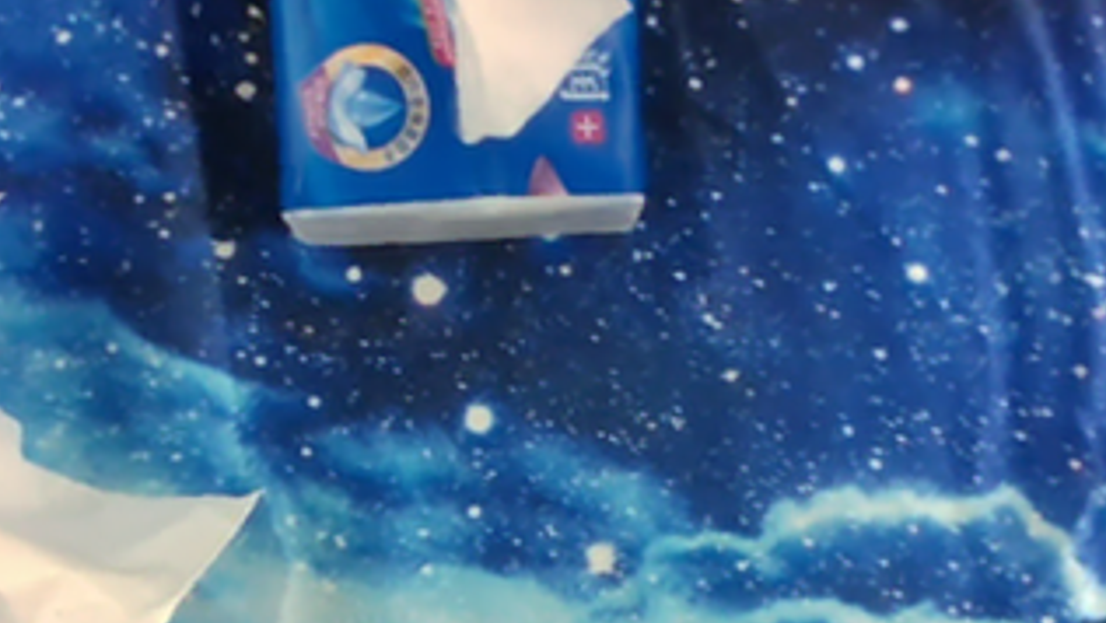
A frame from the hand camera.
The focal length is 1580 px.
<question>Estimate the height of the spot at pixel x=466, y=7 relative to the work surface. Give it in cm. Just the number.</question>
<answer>6.8</answer>
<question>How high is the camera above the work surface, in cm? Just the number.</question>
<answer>44.3</answer>
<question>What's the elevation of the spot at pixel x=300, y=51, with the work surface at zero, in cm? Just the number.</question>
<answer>4.5</answer>
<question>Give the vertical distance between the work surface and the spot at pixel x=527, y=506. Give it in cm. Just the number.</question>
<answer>0.0</answer>
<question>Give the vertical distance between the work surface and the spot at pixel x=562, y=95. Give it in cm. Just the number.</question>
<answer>4.9</answer>
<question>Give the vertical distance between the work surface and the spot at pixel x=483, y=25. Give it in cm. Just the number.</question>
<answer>6.8</answer>
